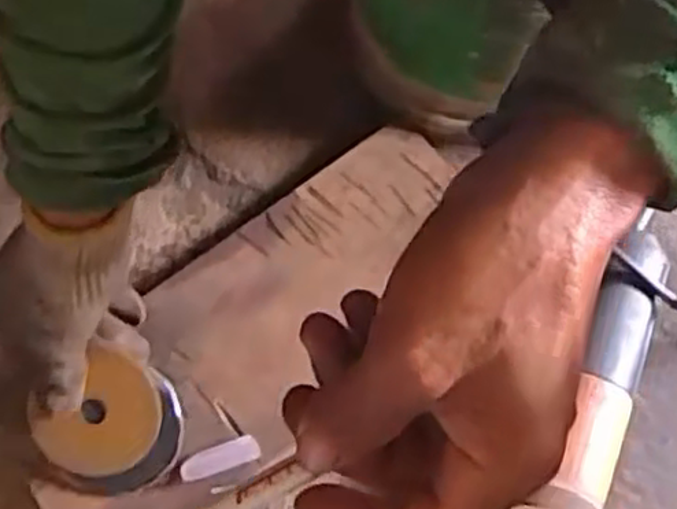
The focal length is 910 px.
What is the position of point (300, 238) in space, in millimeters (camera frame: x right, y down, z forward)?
(-25, -11, 603)

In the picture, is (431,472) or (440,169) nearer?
(431,472)

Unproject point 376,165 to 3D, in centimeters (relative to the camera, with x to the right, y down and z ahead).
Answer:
(2.6, -6.1, 62.8)

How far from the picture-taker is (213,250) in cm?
59.9

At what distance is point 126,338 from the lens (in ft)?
1.808

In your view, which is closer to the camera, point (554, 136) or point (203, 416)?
point (554, 136)

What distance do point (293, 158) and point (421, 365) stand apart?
1.382 ft

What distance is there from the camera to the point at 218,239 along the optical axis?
614mm

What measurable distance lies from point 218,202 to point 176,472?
0.195 m

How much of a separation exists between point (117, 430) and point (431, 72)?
0.310 m

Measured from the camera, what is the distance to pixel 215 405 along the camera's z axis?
0.554m

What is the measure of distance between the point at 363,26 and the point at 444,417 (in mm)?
444

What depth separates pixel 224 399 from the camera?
556 mm

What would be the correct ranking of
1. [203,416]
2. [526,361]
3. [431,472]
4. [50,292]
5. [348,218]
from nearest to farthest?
1. [526,361]
2. [431,472]
3. [50,292]
4. [203,416]
5. [348,218]

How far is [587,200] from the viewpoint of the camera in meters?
0.239

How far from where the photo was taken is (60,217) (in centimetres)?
44.0

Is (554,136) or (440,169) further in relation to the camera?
(440,169)

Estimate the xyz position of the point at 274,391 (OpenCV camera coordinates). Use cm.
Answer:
(-4.0, 8.6, 56.4)

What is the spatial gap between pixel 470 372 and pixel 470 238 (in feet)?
0.117

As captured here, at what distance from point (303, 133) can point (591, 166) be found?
0.425 m

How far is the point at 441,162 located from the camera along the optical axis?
630mm

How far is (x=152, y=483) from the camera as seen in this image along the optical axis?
529 millimetres

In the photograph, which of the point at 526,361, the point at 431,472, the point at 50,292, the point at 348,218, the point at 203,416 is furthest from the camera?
the point at 348,218
